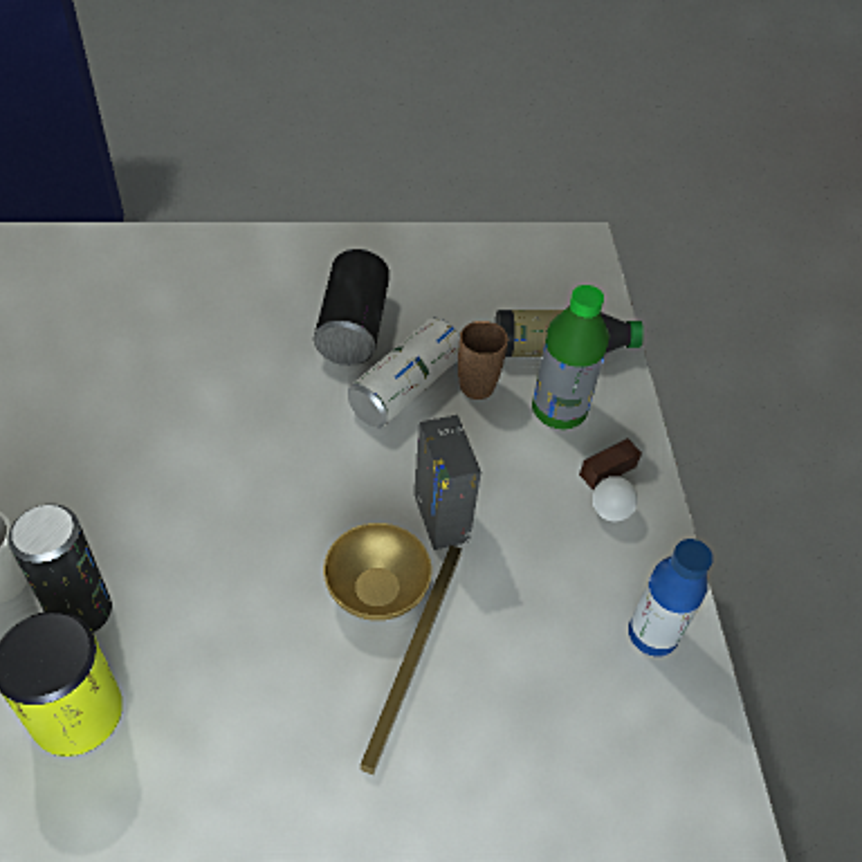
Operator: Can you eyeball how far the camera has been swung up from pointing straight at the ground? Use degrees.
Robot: 39
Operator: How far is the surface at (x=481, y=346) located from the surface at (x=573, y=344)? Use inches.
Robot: 5.2
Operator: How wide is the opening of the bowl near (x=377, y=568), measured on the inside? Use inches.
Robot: 3.6
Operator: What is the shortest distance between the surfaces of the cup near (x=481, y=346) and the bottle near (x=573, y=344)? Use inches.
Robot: 1.4
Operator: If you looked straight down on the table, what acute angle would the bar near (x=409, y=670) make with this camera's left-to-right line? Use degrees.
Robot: 70
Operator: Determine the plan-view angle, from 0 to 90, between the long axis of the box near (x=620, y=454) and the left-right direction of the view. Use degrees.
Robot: 33
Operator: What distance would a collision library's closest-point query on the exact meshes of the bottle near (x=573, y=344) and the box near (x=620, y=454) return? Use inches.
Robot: 2.0
